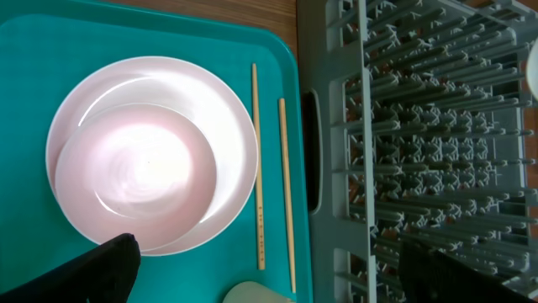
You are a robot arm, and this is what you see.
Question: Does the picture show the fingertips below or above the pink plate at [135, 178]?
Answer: In the picture, the fingertips are below the pink plate at [135, 178].

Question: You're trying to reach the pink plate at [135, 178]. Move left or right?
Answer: Left, as far as I can tell.

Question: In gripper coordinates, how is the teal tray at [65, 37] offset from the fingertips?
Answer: 18.0 cm left, 5.8 cm up and 18.8 cm forward, gripper frame.

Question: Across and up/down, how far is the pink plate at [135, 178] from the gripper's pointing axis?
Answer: The sideways and vertical offset from the gripper's axis to the pink plate at [135, 178] is 12.6 cm left and 6.3 cm down.

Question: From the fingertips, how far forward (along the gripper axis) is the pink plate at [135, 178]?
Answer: Close to 14.9 cm.

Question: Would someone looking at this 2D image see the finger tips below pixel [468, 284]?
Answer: No.

